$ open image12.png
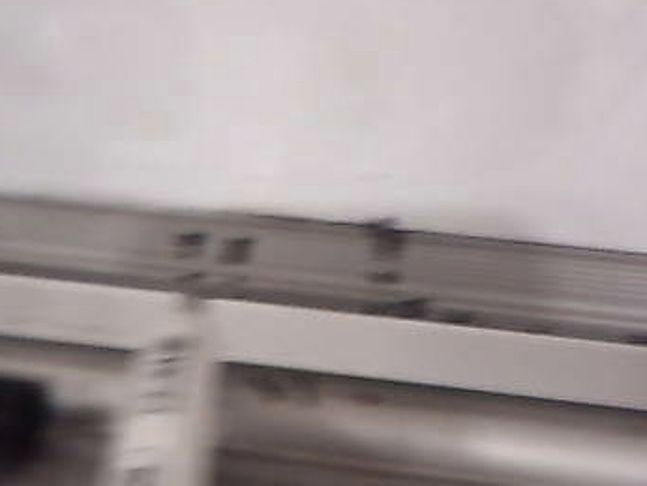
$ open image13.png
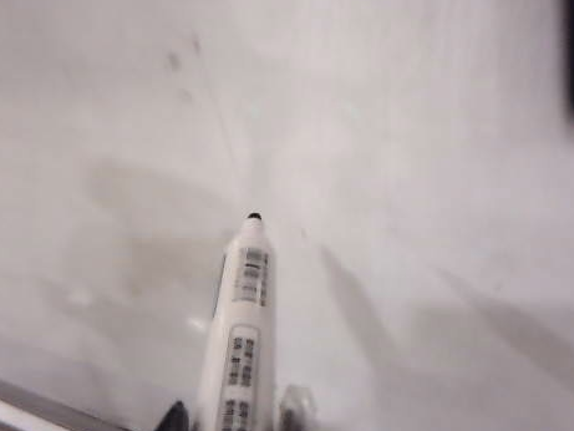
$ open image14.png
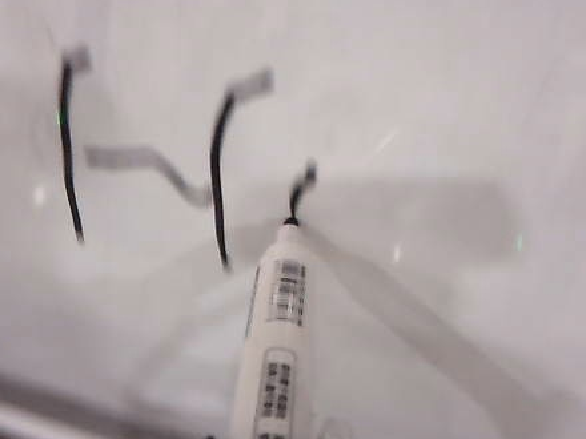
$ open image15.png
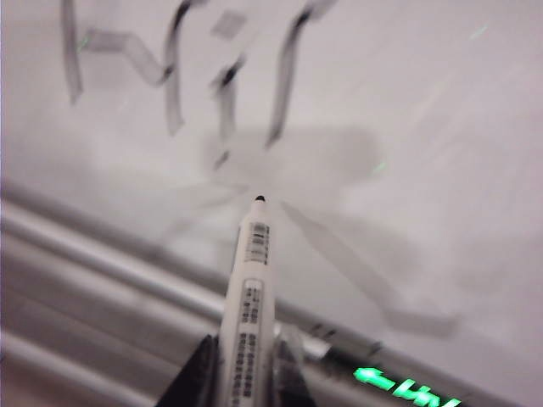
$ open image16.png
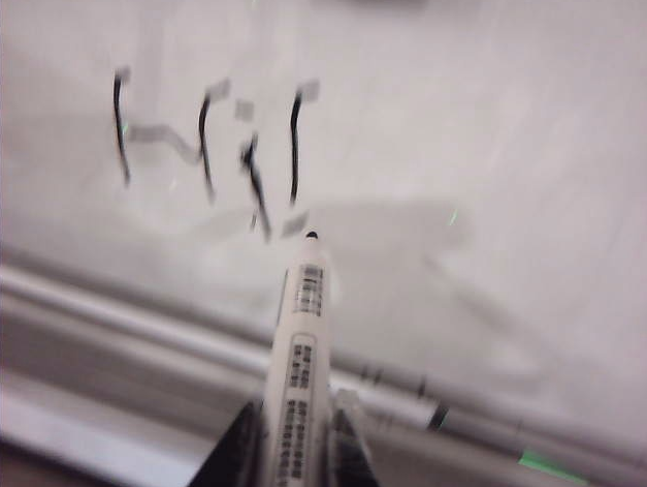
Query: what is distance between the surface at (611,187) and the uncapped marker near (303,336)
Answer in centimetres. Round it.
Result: About 16 centimetres.
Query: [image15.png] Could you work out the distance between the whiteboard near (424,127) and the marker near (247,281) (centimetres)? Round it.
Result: About 9 centimetres.
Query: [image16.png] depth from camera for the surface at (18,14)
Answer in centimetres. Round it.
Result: About 23 centimetres.
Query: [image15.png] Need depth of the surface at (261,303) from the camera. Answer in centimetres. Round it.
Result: About 11 centimetres.
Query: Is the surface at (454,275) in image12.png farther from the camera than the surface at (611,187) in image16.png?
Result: No.
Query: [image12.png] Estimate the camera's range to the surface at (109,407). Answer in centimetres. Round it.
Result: About 16 centimetres.
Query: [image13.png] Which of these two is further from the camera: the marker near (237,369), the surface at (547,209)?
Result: The surface at (547,209).
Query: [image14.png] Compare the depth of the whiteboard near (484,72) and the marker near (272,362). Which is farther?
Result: The whiteboard.
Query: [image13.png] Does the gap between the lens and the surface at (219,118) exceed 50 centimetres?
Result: No.
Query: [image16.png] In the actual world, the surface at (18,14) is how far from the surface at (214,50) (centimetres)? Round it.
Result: About 11 centimetres.
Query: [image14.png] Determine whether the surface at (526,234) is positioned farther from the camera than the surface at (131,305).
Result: No.
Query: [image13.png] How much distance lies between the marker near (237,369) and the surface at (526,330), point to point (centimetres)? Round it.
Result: About 15 centimetres.
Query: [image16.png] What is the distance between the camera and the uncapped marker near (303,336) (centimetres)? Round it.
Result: About 12 centimetres.
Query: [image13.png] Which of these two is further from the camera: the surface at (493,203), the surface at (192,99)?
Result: The surface at (192,99).
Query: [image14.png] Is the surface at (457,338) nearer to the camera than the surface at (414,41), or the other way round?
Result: The surface at (414,41).
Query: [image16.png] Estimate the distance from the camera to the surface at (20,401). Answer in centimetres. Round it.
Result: About 29 centimetres.
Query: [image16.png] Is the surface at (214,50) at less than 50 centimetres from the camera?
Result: Yes.
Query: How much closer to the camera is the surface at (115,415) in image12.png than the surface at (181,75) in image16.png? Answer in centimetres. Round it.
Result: 7 centimetres.
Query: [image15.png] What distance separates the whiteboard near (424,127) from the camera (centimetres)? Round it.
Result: About 15 centimetres.
